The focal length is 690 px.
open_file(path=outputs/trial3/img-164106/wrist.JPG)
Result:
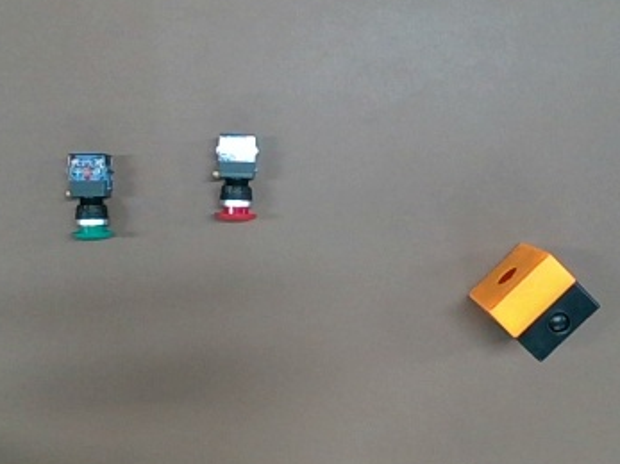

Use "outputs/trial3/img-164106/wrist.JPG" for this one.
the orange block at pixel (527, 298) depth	59.4 cm
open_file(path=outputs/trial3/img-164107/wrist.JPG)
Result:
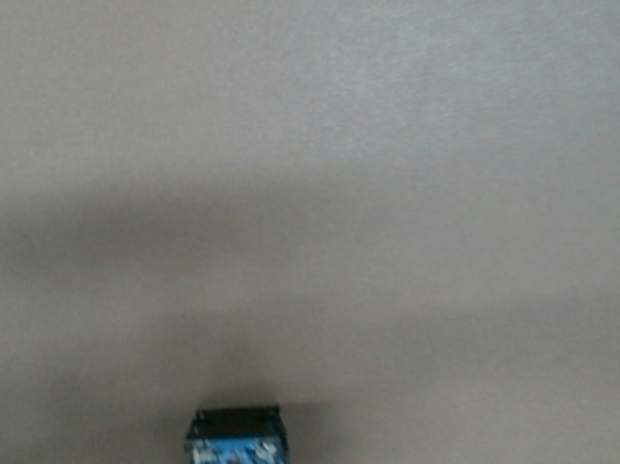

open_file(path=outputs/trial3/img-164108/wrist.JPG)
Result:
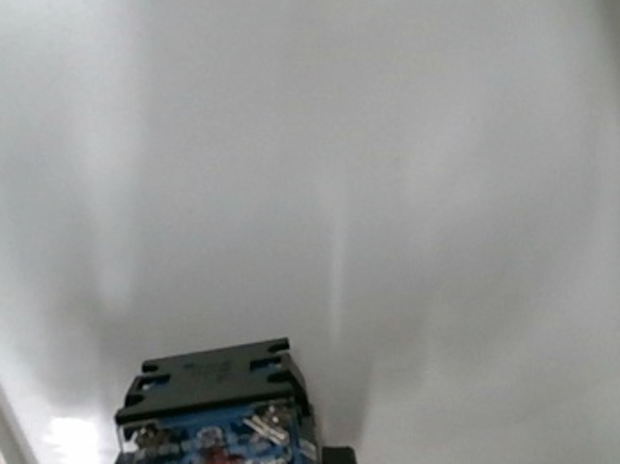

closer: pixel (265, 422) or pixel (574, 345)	pixel (265, 422)
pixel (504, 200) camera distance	17.1 cm
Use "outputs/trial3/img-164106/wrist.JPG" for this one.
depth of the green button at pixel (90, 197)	61.8 cm
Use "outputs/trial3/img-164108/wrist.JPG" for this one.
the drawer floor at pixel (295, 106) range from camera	15.9 cm
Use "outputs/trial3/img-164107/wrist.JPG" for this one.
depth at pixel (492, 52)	24.3 cm
